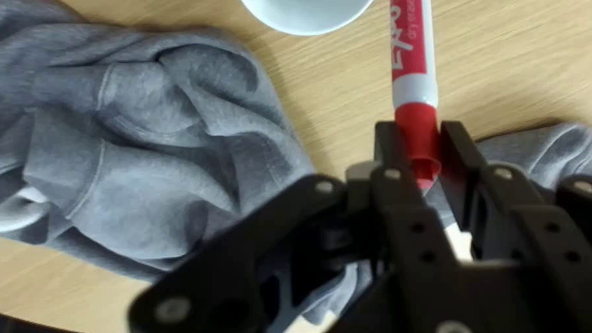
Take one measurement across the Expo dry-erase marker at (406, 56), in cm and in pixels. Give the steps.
Real size ≈ 1.5 cm
Endpoints: (391, 58), (434, 55)
Apparent size = √((434 − 391)² + (58 − 55)²) = 43 px
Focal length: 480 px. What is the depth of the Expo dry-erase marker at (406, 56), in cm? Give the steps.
Distance = focal length × real size ÷ apparent size = 480 × 1.5 ÷ 43 = 16.7 cm
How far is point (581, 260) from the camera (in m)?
0.09
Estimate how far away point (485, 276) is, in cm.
9.3
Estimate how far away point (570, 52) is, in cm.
45.3
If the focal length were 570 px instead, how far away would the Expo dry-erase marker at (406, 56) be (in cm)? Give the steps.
Distance = focal length × real size ÷ apparent size = 570 × 1.5 ÷ 43 = 19.9 cm
